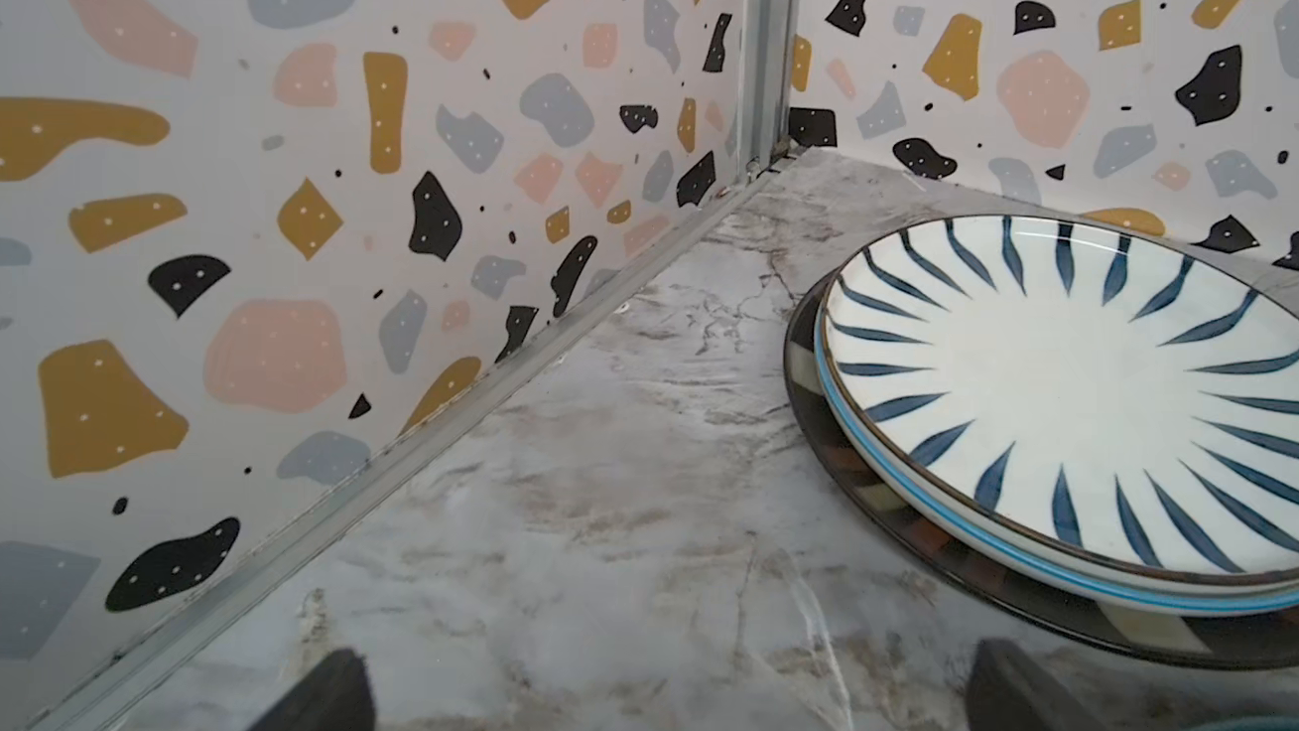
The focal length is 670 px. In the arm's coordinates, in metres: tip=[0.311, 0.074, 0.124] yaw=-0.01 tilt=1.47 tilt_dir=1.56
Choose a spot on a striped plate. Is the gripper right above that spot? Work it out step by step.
Striped plate: pixel (1125, 412)
Where the gripper would land: below the image
Offset right in the image ≈ 0.185 m
Offset up in the image ≈ 0.146 m
Image right, in the arm's axes = (cos(yaw), sin(yaw)) = (cos(-0.01), sin(-0.01)) = (1.000, -0.010)
Image up, in the arm's axes = (-sin(yaw), cos(yaw)) = (0.010, 1.000)
Move = offset right × image right + offset up × image up = 0.185 × (1.000, -0.010) + 0.146 × (0.010, 1.000) = (0.186, 0.144) m
New position = tip + move = (0.311, 0.074) + (0.186, 0.144) = (0.497, 0.218) m
Distance to move = √(0.186² + 0.144²) = 0.235 m
Lined up (within 0.02 m)? 0.235 ≥ 0.02, so no
